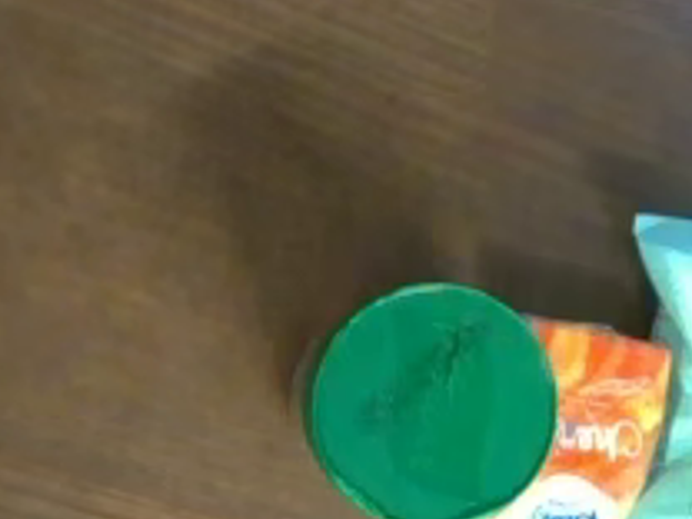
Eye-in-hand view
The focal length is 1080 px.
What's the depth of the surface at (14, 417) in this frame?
Approx. 357 millimetres
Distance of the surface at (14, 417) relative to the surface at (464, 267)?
Approx. 161 millimetres
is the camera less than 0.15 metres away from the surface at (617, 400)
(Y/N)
N
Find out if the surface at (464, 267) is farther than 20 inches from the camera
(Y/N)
N
